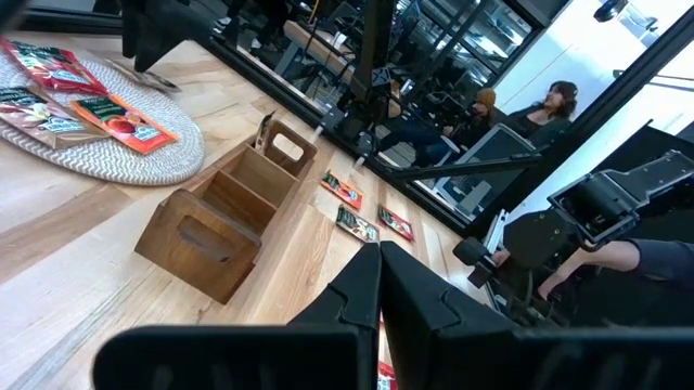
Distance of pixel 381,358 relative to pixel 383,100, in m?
0.483

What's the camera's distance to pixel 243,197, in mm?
316

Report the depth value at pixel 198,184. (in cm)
27.9

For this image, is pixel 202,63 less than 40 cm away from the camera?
no

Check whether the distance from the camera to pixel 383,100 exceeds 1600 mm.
no

